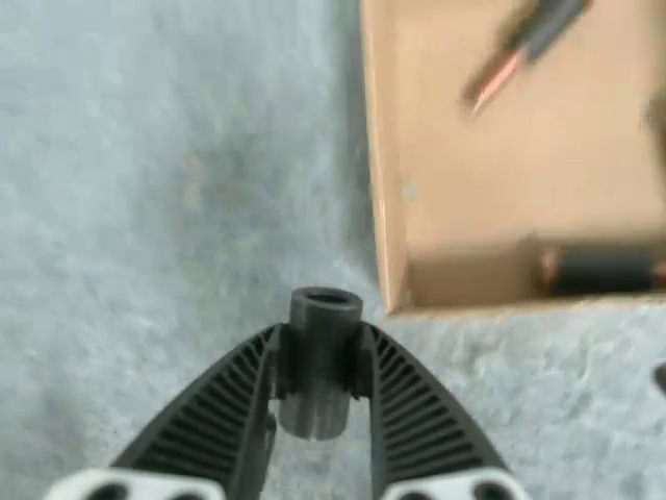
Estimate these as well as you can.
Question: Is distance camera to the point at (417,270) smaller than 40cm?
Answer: Yep

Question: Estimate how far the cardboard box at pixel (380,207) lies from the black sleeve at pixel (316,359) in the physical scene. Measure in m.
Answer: Approx. 0.088m

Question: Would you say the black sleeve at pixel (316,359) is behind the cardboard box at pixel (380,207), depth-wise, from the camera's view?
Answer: Nope

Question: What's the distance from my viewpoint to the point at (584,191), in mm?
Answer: Approx. 217mm

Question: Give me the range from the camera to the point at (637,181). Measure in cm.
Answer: Approx. 21.0cm

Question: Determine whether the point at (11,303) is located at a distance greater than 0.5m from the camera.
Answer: Nope

